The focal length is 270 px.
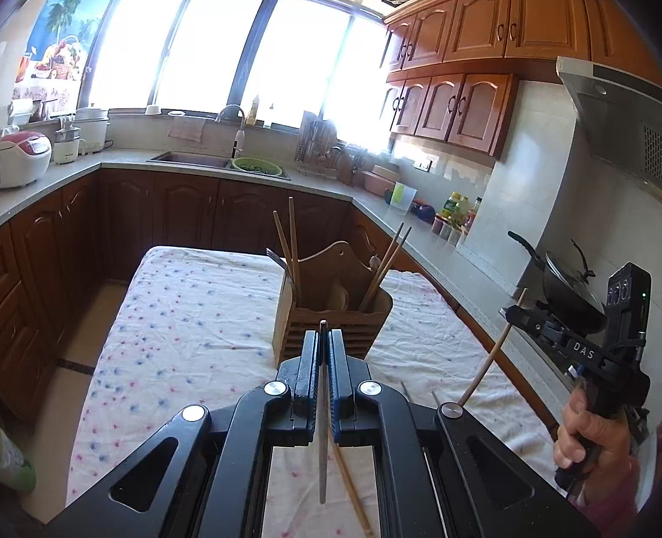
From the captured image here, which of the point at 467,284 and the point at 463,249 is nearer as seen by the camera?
the point at 467,284

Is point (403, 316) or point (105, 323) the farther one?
point (105, 323)

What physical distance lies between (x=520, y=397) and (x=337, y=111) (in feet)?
6.944

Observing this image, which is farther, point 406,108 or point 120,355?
point 406,108

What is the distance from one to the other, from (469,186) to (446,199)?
0.644ft

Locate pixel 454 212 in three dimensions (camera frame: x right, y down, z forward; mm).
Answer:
(684, -310, 1329)

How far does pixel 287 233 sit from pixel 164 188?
28.65 inches

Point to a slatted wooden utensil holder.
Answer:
(333, 319)

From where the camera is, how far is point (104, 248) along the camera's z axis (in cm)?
113.2

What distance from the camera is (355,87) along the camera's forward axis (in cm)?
177.1

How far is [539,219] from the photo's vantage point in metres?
0.728

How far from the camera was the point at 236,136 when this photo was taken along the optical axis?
1.465 meters

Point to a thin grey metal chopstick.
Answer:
(321, 460)

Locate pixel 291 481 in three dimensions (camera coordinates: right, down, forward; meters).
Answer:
(-0.041, 0.237, 0.222)

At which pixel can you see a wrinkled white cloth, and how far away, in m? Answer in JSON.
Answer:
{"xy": [196, 315], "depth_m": 0.407}

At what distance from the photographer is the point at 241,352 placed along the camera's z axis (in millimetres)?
373

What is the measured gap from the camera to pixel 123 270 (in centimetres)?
124.2

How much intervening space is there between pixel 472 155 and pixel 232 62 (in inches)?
69.16

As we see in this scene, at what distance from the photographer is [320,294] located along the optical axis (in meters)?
0.387

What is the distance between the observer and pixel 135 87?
123.4 cm
